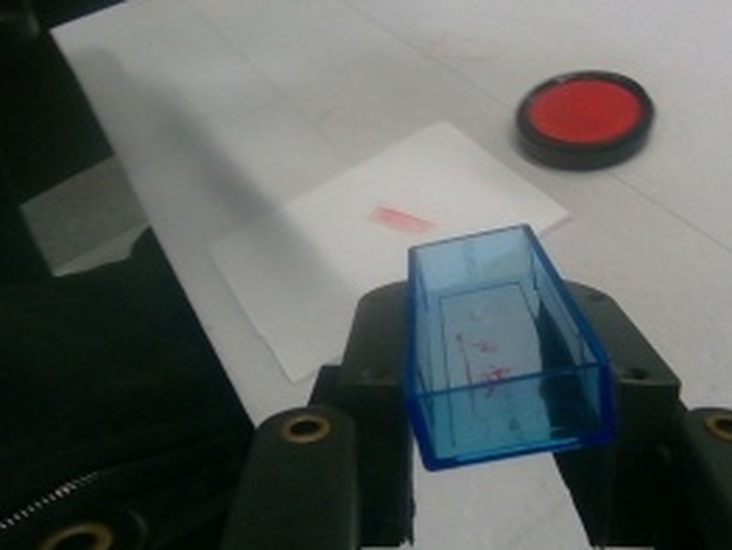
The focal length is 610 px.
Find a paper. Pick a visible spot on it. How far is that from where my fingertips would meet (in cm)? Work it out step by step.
Where the fingertips would meet: at (474, 333), depth ≈ 11.2 cm
Paper: at (434, 191), depth ≈ 30.6 cm
Ahead = object depth − fingertip depth = 30.6 − 11.2 = 19.4 cm
Right of the fingertips ≈ -0.5 cm
Down from the fingertips ≈ -6.0 cm
Total distance = √(ahead² + right² + down²) = √(19.4² + (-0.5)² + (-6.0)²) = 20.3 cm
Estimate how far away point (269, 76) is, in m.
0.404
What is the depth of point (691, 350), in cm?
22.8
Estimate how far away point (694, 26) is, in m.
0.366
